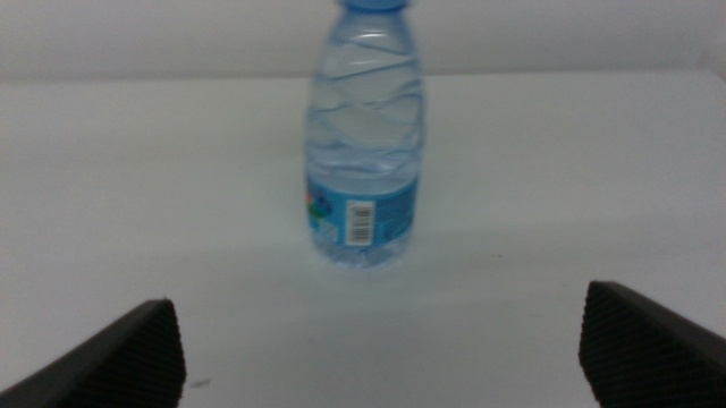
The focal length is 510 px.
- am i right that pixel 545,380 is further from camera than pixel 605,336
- Yes.
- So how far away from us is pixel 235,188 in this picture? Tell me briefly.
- Its depth is about 0.365m.
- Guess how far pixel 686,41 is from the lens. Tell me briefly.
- It's 0.577m away.
